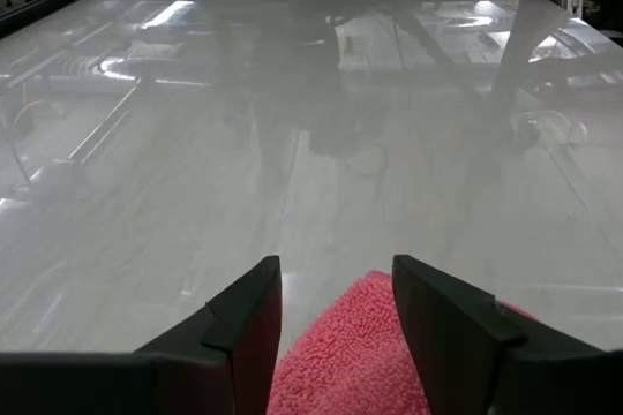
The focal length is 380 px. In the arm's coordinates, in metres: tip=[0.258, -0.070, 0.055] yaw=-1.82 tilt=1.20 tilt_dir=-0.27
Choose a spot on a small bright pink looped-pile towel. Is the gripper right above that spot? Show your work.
Small bright pink looped-pile towel: at (345, 374)
Going straight down, the gripper lands at: (321, 372)
Offset right in the picture: about 0.009 m
Offset up in the picture: about -0.001 m
Picture right, in the arm's axes = (cos(yaw), sin(yaw)) = (cos(-1.82), sin(-1.82)) = (-0.247, -0.969)
Picture up, in the arm's axes = (-sin(yaw), cos(yaw)) = (0.969, -0.247)
Move = offset right * picture right + offset up * picture up = 0.009 * (-0.247, -0.969) + (-0.001) * (0.969, -0.247) = (-0.003, -0.008) m
Goal = tip + move = (0.258, -0.070) + (-0.003, -0.008) = (0.255, -0.078) m
Distance to move = sqrt((-0.003)^2 + (-0.008)^2) = 0.009 m
Lined up (within 0.02 m)? 0.009 < 0.02, so yes
